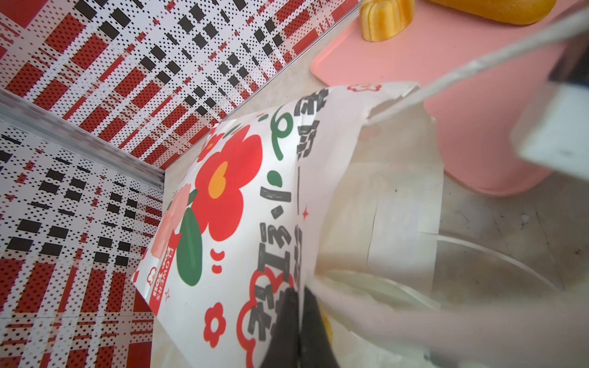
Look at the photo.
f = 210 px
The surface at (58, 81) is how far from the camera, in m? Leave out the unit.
0.390
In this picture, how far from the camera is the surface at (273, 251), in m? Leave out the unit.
0.127
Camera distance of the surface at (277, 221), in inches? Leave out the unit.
5.2
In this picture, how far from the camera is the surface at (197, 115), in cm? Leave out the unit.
53.5
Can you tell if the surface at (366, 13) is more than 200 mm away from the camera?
yes
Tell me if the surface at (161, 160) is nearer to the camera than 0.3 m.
no
